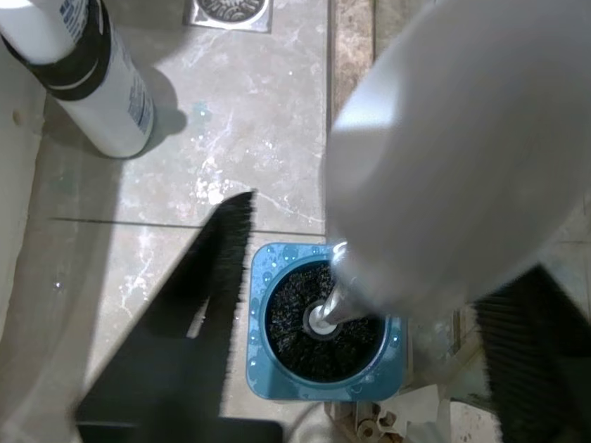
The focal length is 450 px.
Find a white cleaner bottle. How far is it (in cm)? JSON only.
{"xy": [47, 15], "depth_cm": 27.7}
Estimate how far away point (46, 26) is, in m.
0.282
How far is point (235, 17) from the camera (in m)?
0.534
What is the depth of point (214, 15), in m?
0.531
